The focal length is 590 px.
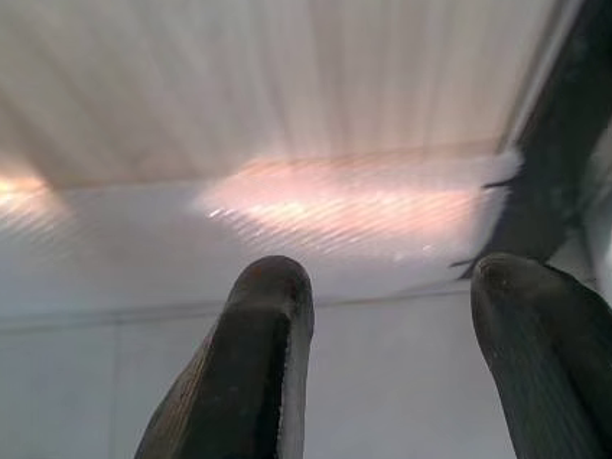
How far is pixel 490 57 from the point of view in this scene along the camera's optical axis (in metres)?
0.32

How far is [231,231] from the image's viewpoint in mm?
495

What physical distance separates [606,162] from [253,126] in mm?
292

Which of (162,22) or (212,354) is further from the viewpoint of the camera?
(162,22)

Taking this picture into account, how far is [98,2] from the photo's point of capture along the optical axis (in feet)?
0.88

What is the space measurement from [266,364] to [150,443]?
0.01 meters

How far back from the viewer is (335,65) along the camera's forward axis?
12.67 inches

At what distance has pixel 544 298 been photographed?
0.08 metres

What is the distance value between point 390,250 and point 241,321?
1.590 ft

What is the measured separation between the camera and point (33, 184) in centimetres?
42.0

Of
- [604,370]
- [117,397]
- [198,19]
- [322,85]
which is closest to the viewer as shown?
[604,370]

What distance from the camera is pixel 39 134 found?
366 millimetres

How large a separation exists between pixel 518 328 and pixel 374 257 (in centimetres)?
49.0

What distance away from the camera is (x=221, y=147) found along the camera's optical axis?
39.0 cm

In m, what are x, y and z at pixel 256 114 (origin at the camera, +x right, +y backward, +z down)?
(-0.031, -0.359, -0.071)

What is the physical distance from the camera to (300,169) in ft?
1.38

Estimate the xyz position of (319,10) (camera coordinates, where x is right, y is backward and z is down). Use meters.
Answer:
(0.007, -0.283, -0.108)

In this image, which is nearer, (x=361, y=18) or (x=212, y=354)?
(x=212, y=354)

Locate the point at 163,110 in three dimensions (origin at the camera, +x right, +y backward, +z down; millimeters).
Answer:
(-85, -349, -71)

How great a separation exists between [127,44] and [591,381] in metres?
0.28

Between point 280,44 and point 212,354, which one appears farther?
point 280,44

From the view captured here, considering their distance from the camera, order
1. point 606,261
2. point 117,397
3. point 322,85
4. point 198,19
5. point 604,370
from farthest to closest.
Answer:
point 117,397, point 606,261, point 322,85, point 198,19, point 604,370
